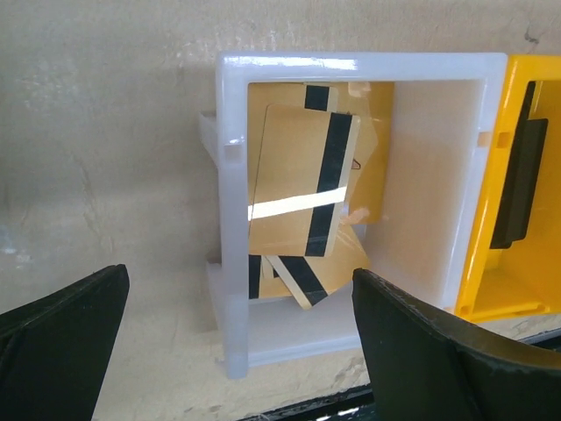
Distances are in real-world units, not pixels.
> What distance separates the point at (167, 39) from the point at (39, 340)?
About 0.157 metres.
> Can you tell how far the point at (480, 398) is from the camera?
Roughly 0.067 metres from the viewpoint.
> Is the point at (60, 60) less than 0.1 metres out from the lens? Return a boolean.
false
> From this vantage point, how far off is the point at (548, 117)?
The camera is 0.256 metres from the point at (548, 117).
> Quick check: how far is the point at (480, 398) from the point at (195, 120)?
They're about 0.180 metres apart.
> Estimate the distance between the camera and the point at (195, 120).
The depth is 0.205 metres.
